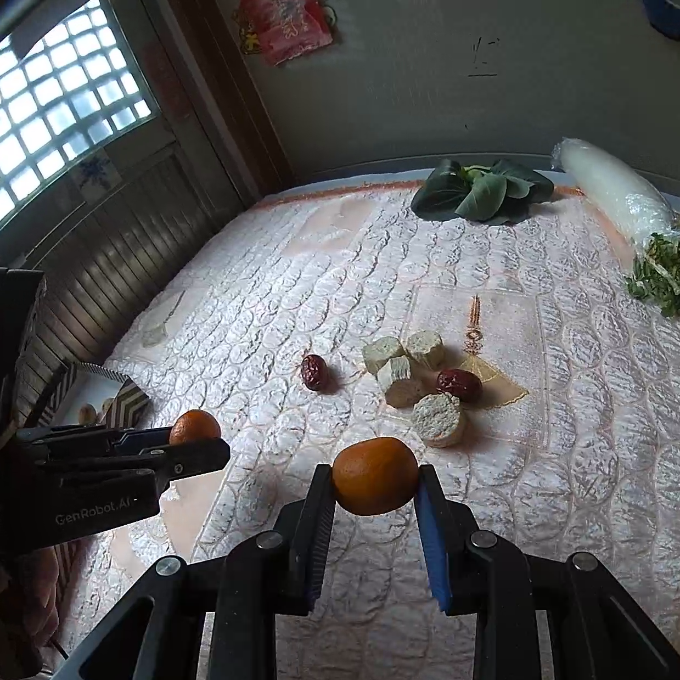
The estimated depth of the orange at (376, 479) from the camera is 107 millimetres.
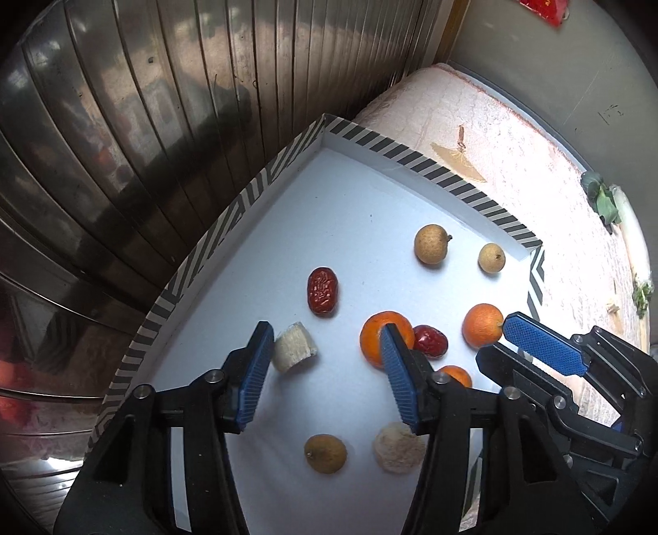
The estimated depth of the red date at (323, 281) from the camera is 150 millimetres.
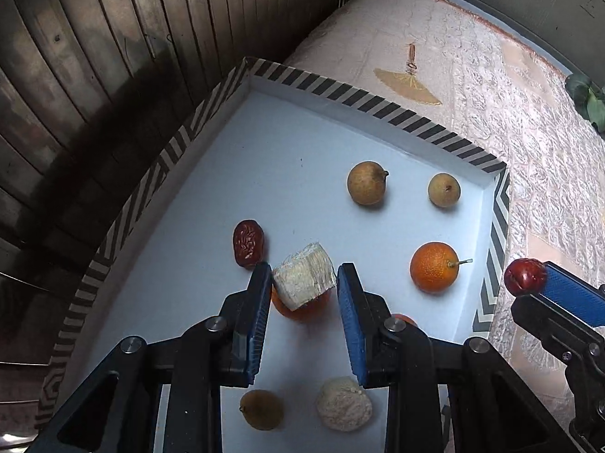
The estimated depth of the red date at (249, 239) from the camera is 162 millimetres.
